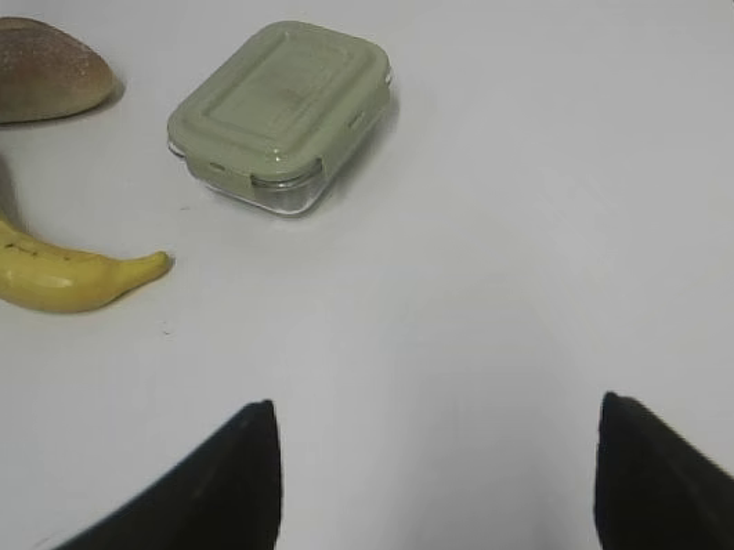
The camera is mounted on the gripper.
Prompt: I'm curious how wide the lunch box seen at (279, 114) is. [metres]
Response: Approximately 0.106m.

